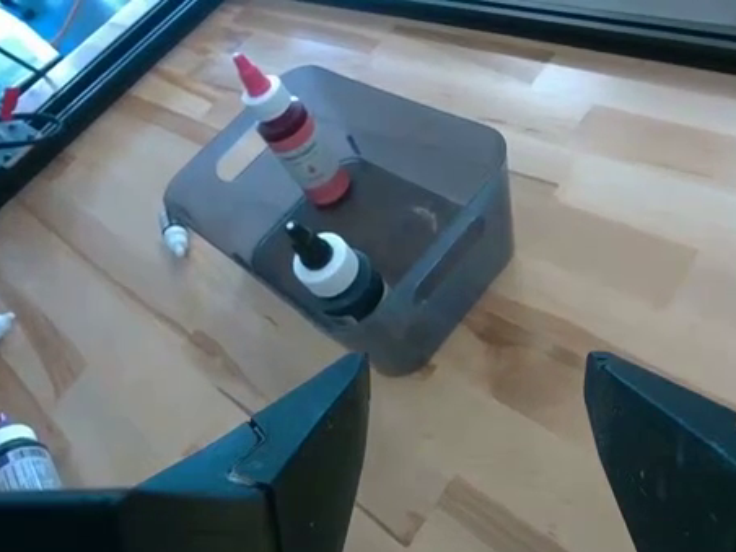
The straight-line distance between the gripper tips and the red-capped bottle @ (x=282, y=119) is 282 millimeters.
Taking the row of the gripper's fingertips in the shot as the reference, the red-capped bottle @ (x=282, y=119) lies above it.
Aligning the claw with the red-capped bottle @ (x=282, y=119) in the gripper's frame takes 111 millimeters left and 39 millimeters up.
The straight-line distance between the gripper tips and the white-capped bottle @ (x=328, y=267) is 147 millimeters.
